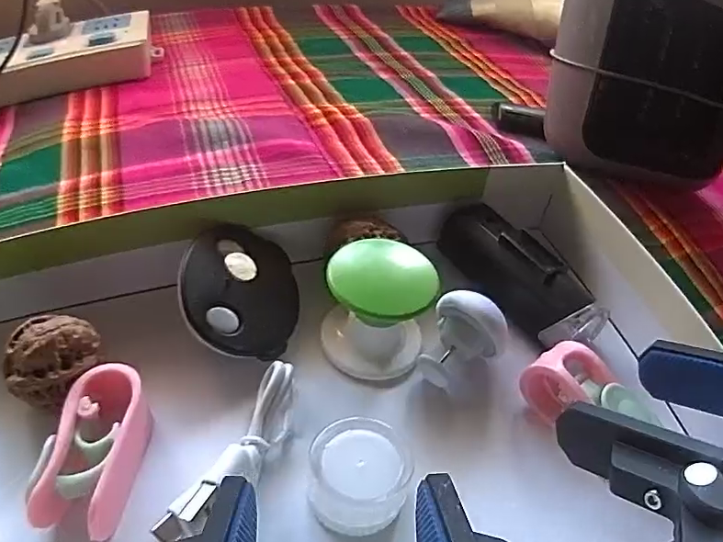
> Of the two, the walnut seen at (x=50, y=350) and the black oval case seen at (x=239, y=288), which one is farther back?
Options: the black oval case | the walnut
the black oval case
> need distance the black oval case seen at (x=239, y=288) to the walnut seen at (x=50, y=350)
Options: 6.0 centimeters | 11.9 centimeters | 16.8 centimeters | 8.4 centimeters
6.0 centimeters
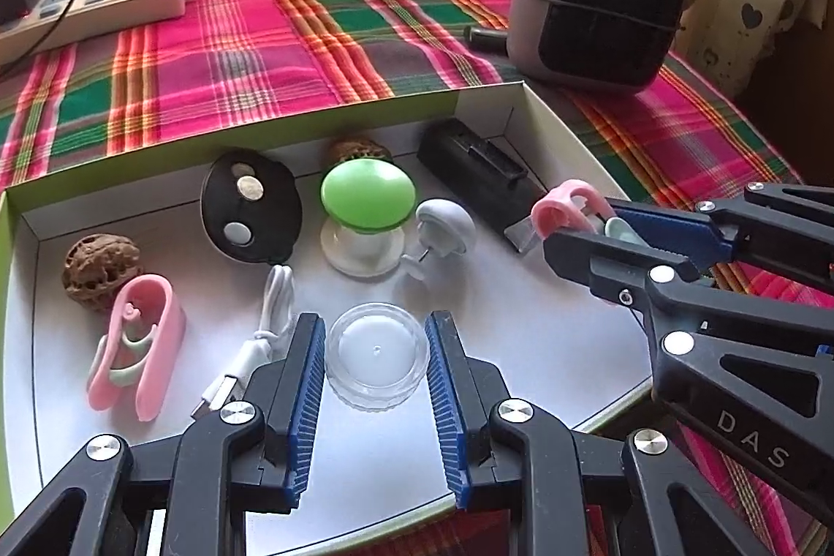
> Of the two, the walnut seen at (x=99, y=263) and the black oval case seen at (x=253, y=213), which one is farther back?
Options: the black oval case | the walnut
the black oval case
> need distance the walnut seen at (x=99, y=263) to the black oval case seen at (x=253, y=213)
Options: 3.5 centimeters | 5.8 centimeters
5.8 centimeters
